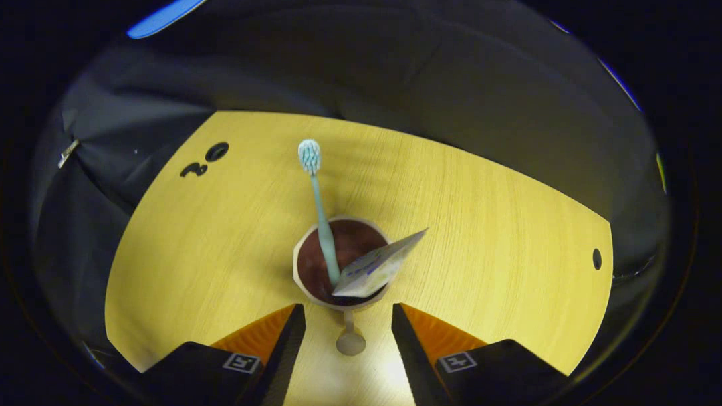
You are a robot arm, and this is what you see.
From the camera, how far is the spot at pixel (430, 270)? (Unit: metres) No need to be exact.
0.26 metres
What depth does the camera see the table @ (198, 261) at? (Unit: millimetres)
243 millimetres
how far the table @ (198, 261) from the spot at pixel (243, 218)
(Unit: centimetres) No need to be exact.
11 centimetres
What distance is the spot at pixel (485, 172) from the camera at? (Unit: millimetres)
337 millimetres
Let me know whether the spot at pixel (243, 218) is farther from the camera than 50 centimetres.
No
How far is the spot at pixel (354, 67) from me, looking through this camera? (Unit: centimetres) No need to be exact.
22 centimetres
